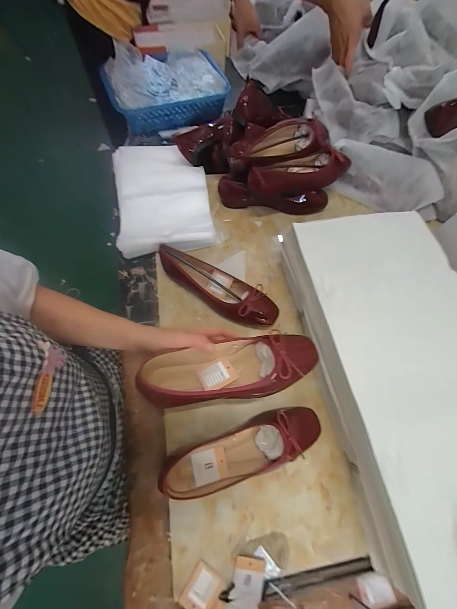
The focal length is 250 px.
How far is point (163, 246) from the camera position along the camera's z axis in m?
0.480

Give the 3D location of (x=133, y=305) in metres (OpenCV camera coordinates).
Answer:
(-0.197, 0.003, 0.514)

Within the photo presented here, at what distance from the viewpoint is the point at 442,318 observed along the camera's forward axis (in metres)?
0.381

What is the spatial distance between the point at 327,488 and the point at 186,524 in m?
0.226

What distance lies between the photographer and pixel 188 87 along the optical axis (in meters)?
0.677

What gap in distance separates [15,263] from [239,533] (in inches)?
19.45

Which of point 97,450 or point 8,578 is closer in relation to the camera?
point 8,578

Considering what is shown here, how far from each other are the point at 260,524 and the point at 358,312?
0.359m

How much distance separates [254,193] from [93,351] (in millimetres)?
491

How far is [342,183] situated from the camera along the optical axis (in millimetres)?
629

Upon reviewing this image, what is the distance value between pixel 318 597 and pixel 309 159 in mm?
779

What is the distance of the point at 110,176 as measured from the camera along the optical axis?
2040mm

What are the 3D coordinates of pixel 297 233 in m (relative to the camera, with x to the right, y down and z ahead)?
(0.129, -0.133, 0.459)

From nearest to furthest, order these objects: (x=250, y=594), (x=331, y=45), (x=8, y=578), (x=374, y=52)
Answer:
(x=8, y=578) < (x=250, y=594) < (x=374, y=52) < (x=331, y=45)

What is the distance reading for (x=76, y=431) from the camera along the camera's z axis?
0.938 feet

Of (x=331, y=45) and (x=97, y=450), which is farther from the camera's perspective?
(x=331, y=45)

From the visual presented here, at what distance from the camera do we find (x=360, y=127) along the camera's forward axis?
0.588 m

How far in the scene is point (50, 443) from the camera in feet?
0.820

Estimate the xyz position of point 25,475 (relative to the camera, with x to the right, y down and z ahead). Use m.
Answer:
(-0.180, 0.152, 0.218)

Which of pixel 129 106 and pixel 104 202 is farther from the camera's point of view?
pixel 104 202

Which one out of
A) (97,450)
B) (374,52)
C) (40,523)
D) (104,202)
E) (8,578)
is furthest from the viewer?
(104,202)

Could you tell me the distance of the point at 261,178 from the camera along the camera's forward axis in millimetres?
528

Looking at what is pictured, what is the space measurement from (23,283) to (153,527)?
1.313 ft
